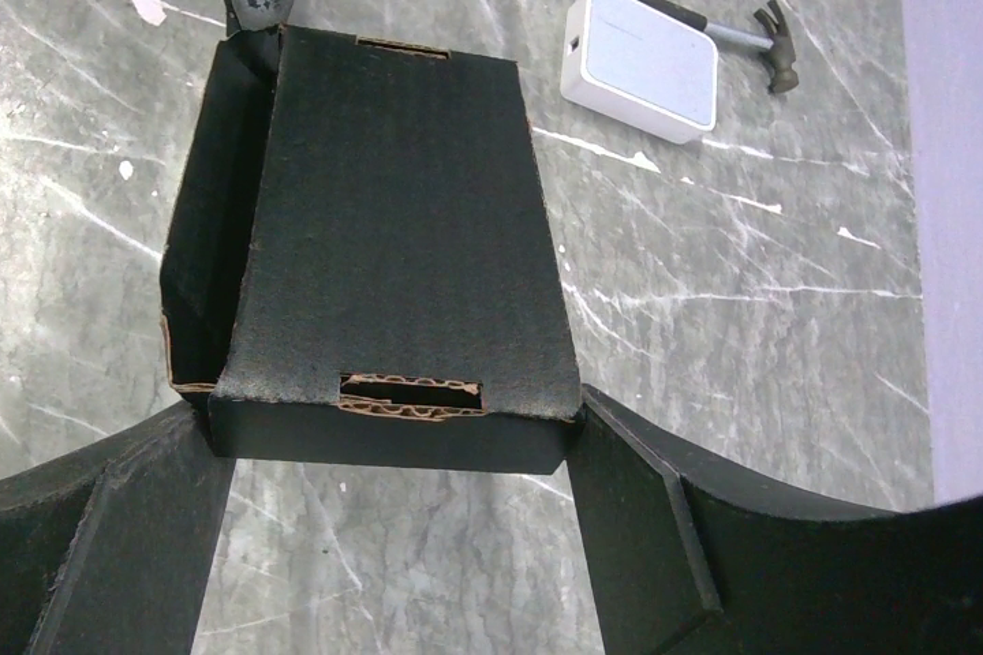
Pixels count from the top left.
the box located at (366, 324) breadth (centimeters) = 9.1
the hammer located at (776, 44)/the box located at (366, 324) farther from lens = hammer
